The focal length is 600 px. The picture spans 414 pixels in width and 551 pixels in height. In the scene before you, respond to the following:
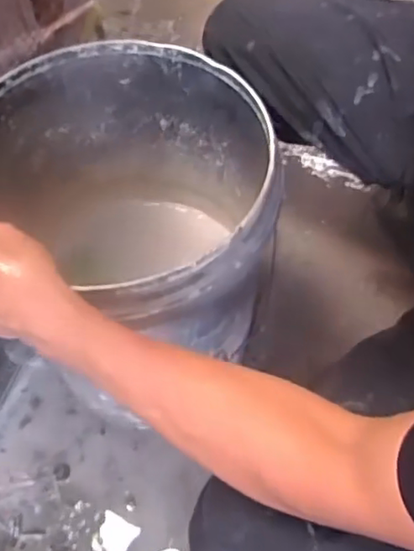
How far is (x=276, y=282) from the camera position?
2.903 ft

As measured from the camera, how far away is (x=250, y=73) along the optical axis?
2.254 ft

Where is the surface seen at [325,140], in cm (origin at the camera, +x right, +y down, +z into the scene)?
(13.7, -15.7, 68.4)

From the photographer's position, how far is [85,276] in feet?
2.510

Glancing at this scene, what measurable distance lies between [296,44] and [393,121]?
5.60 inches

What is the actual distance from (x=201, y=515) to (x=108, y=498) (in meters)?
0.282

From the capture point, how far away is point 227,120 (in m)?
0.635

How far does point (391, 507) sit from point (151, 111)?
0.488 metres

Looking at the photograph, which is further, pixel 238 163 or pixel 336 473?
pixel 238 163

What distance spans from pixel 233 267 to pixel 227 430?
5.66 inches

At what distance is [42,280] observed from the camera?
1.394ft

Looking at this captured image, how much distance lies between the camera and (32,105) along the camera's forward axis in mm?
618

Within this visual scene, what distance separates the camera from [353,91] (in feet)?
2.130

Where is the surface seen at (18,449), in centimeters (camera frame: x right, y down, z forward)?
(-23.6, 21.8, 75.7)

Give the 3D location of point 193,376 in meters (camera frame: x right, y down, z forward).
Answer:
(-0.009, 0.069, 0.411)

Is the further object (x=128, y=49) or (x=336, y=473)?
(x=128, y=49)

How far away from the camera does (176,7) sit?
132.0 cm

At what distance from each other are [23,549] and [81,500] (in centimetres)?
8.1

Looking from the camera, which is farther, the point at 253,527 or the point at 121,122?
the point at 121,122

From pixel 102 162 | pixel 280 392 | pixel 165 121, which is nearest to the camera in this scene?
pixel 280 392

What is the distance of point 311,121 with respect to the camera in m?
0.674

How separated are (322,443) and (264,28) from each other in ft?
1.617

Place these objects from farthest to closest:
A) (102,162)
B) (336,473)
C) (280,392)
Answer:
(102,162) > (280,392) > (336,473)
